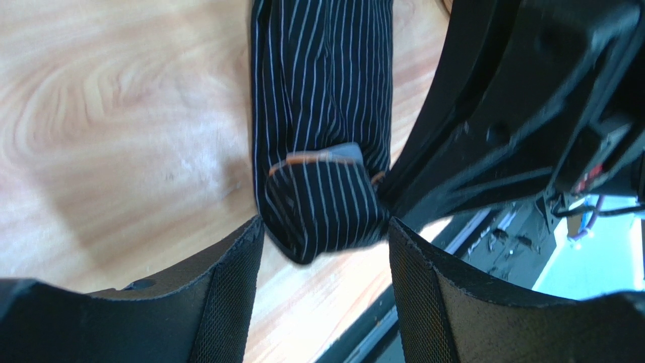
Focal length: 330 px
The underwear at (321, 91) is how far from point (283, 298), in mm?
That's roughly 116 millimetres.

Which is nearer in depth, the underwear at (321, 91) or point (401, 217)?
The closer one is point (401, 217).

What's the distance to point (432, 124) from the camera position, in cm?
That's 13.3 centimetres.

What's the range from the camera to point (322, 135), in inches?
Maybe 7.0 inches.

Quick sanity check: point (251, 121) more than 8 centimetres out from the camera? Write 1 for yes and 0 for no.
1

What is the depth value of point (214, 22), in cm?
Estimated at 15.0 centimetres.

